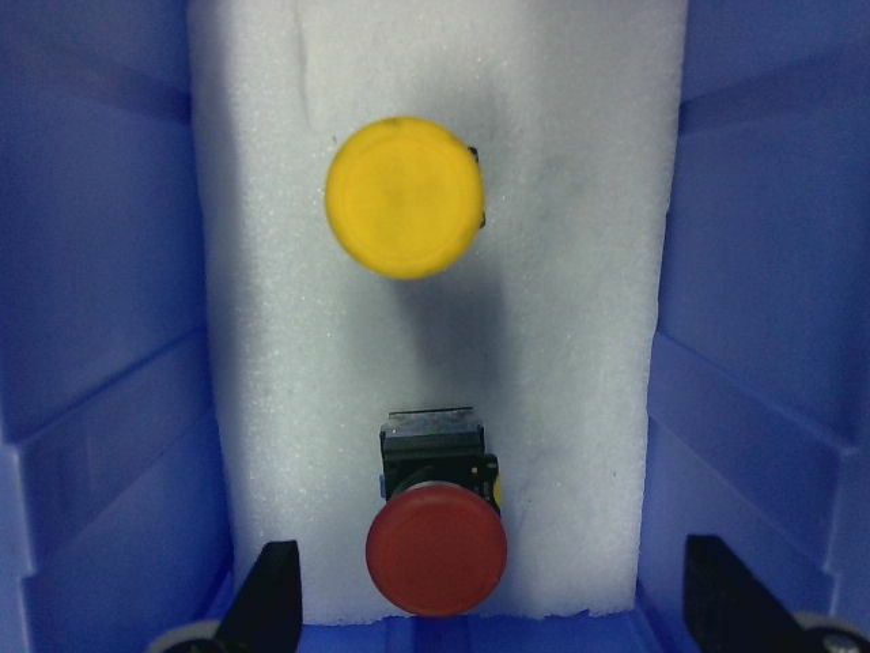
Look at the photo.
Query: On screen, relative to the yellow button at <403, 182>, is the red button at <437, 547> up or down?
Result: down
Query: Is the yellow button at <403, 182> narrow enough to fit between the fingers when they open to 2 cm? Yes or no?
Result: no
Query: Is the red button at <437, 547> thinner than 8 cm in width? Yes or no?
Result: yes
